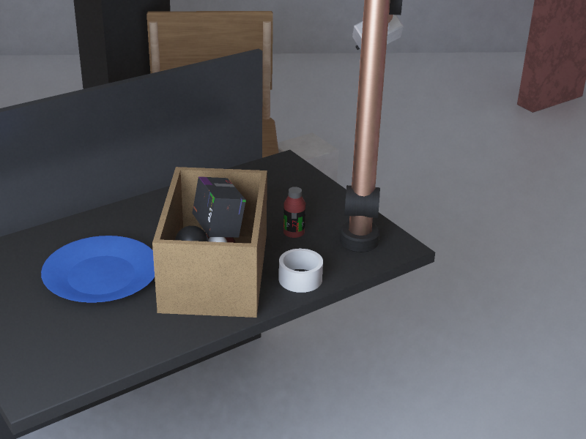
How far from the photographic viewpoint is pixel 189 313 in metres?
1.845

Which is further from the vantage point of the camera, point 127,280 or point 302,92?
point 302,92

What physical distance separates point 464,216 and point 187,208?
5.961 feet

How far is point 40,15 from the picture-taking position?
15.744 ft

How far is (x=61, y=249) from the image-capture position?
6.539 ft

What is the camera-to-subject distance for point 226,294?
5.958 feet

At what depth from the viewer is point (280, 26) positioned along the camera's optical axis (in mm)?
4927

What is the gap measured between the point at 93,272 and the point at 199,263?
0.302 metres

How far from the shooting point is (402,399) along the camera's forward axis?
2744 millimetres

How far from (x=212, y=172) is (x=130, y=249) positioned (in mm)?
248

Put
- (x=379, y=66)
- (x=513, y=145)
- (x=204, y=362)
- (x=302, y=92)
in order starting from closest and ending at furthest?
(x=379, y=66) < (x=204, y=362) < (x=513, y=145) < (x=302, y=92)

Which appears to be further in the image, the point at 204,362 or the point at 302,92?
the point at 302,92

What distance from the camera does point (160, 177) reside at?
2445 millimetres

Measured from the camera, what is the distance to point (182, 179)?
2014 millimetres

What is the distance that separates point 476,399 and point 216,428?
77.9 centimetres

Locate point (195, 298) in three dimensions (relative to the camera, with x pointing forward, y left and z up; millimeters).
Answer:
(1825, 193, -158)

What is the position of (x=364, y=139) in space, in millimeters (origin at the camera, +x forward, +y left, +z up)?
(1947, -151, 170)
